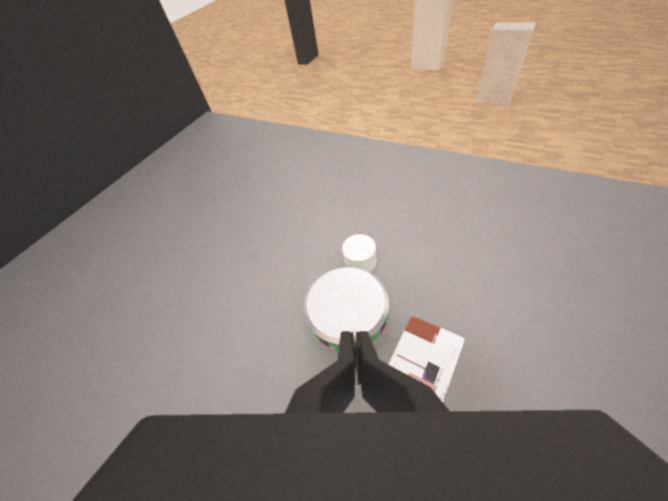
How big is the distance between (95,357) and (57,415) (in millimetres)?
59

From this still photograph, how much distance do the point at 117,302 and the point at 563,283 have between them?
51.7 centimetres

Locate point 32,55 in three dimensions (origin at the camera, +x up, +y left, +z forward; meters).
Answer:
(0.267, 0.414, 0.412)

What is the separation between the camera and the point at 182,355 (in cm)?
32.2

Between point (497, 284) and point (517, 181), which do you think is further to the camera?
point (517, 181)

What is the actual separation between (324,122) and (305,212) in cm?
178.4

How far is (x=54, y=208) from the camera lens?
0.483 m

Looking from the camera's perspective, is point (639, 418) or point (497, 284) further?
point (497, 284)

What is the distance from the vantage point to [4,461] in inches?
11.07

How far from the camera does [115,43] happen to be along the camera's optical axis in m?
0.489

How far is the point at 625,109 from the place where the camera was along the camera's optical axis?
166.5 centimetres

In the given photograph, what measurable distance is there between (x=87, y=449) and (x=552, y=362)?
433 millimetres

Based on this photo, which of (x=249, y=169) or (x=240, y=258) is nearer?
(x=240, y=258)

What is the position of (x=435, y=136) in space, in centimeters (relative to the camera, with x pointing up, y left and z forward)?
(66.9, -59.6, 175.5)

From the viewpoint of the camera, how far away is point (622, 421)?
0.236 m

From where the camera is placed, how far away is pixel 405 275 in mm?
344

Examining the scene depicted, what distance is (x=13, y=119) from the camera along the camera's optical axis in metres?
0.413
